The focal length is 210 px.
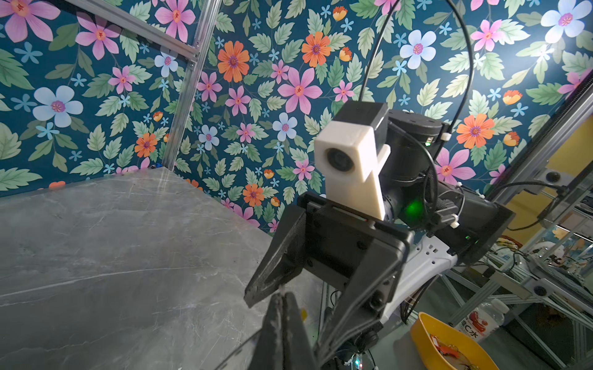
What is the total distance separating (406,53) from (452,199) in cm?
49.9

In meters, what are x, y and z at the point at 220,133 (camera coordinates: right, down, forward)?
(-0.242, -0.190, 0.777)

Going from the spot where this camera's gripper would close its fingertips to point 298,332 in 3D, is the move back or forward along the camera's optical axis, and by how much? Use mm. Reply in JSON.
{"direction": "back", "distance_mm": 25}

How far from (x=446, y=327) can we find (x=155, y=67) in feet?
3.875

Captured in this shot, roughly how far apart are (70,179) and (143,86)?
30.7 centimetres

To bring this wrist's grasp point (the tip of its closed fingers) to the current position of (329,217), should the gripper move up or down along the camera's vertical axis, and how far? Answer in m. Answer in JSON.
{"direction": "up", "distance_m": 0.027}

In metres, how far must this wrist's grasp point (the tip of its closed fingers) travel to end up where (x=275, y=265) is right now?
0.063

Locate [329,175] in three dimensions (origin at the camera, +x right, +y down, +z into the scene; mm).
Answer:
(33, -8, 153)

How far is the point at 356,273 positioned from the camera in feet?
0.456

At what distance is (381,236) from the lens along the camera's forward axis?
0.156m

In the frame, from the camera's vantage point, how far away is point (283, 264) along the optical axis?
0.546 ft

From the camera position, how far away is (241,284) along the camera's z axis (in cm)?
51.8

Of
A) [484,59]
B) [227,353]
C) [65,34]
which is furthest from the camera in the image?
[484,59]

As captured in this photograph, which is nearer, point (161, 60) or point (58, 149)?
point (58, 149)

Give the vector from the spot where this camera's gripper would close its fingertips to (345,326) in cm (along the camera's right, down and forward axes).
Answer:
(3.9, 3.1, 3.6)

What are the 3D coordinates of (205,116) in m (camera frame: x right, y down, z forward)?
(-0.296, -0.248, 0.776)

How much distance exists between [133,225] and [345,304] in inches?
22.25

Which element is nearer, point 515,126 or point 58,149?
point 58,149

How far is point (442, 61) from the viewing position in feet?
1.836

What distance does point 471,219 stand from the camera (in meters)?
0.332

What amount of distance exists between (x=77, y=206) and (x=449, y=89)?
3.252 ft

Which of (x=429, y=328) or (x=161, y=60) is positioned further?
(x=429, y=328)

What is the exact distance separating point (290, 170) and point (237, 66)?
14.94 inches

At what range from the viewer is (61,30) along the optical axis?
16.01 inches

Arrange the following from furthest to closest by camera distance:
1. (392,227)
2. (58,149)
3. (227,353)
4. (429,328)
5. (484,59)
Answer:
(429,328)
(484,59)
(58,149)
(227,353)
(392,227)

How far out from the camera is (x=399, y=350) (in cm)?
57.5

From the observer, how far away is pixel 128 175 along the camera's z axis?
2.157ft
